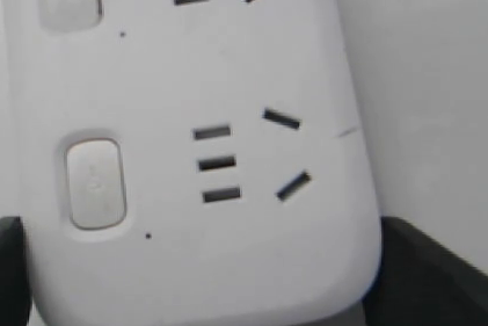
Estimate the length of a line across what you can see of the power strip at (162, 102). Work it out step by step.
True size ≈ 6.7 cm
Opposite edges: (16, 116), (352, 86)
Apparent size = √((352 − 16)² + (116 − 86)²) = 337 px
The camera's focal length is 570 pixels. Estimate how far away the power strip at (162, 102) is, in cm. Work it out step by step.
Depth = focal length × true size ÷ apparent size = 570 × 6.7 ÷ 337 = 11.3 cm
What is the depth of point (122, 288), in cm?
10.5
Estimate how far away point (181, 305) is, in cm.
10.4
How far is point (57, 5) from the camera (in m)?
0.118
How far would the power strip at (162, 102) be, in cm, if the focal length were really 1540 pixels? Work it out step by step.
Depth = focal length × true size ÷ apparent size = 1540 × 6.7 ÷ 337 = 30.6 cm
